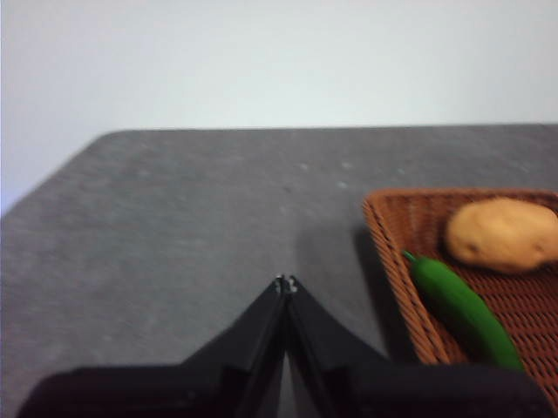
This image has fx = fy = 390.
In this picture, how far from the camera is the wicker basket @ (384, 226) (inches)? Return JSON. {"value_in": 12.8}
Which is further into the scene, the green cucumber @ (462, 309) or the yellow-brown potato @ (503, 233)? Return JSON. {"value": "yellow-brown potato"}
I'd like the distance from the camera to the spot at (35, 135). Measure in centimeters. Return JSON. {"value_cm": 74.9}
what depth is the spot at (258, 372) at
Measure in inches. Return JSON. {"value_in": 3.2}
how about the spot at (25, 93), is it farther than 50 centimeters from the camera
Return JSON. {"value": true}
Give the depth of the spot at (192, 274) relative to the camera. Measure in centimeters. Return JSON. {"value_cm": 36.5}
